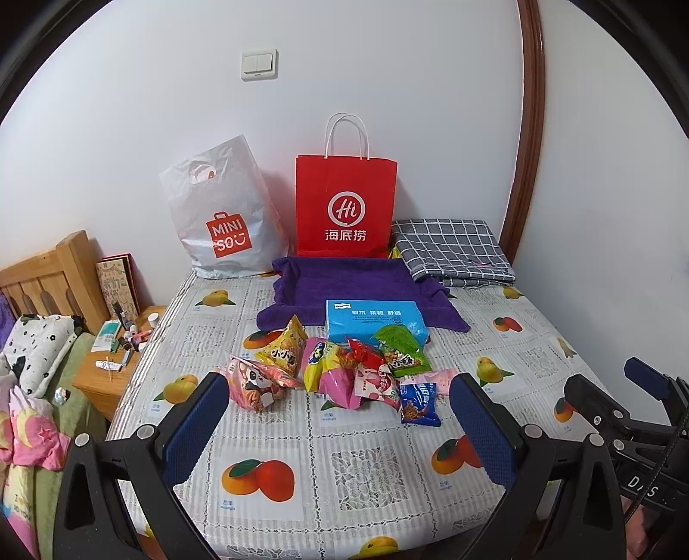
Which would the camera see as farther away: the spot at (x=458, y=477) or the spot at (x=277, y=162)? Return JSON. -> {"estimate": "spot at (x=277, y=162)"}
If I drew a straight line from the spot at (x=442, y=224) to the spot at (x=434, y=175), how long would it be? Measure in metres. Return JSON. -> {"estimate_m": 0.146}
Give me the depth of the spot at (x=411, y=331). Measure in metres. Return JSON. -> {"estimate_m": 0.385}
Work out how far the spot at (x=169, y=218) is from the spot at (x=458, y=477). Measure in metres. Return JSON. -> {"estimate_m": 0.853}
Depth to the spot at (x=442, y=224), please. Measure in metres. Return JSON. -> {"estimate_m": 0.716}
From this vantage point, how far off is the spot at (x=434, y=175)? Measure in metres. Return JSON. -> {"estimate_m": 0.653}
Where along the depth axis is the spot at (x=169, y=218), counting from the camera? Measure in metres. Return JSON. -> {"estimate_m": 0.616}
